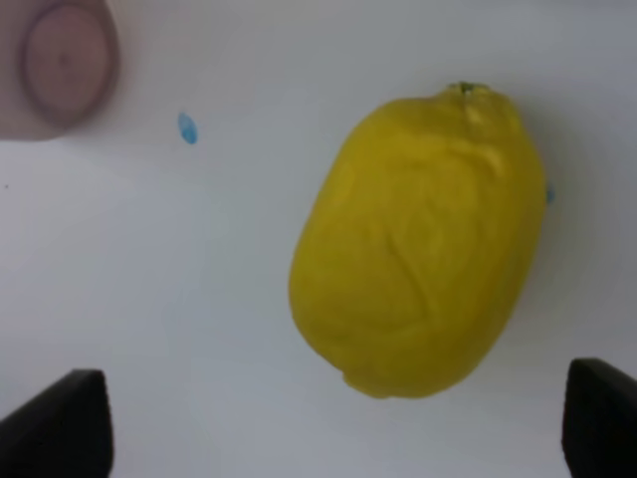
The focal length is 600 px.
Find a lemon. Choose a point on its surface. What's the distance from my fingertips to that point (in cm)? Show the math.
Where the fingertips would meet: at (341, 397), depth ≈ 12.0 cm
Lemon: at (418, 240), depth ≈ 14.6 cm
Ahead = object depth − fingertip depth = 14.6 − 12.0 = 2.6 cm
Right of the fingertips ≈ 2.0 cm
Down from the fingertips ≈ -3.1 cm
Total distance = √(ahead² + right² + down²) = √(2.6² + 2.0² + (-3.1)²) = 4.5 cm
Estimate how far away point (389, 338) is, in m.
0.149
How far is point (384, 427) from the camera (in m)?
0.208
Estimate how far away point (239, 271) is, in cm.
21.9
